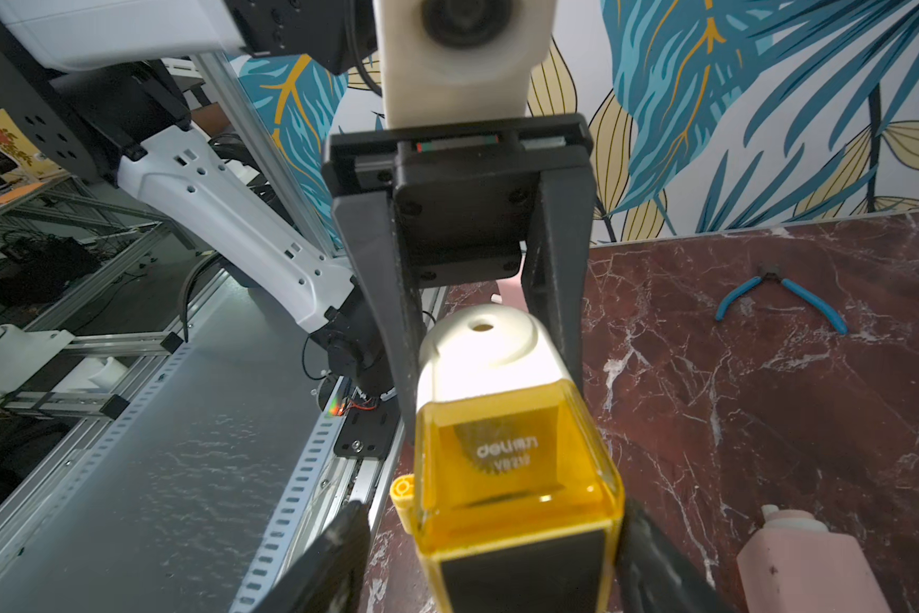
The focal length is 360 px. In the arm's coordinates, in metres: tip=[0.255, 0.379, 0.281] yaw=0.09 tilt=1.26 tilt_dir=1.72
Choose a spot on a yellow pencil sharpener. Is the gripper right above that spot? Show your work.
Yellow pencil sharpener: pixel (507, 502)
Spot straight below the gripper: (489, 517)
Error right in the picture: about 0.008 m
Error up in the picture: about -0.004 m
Picture right, in the arm's axes = (cos(yaw), sin(yaw)) = (cos(0.09), sin(0.09)) = (0.996, 0.090)
Picture up, in the arm's axes = (-sin(yaw), cos(yaw)) = (-0.090, 0.996)
Move = error right * picture right + error up * picture up = 0.008 * (0.996, 0.090) + (-0.004) * (-0.090, 0.996) = (0.008, -0.003) m
New position = tip + move = (0.255, 0.379) + (0.008, -0.003) = (0.263, 0.376) m
Length of the move = sqrt(0.008^2 + (-0.003)^2) = 0.009 m
Lined up (within 0.02 m)? 0.009 < 0.02, so yes
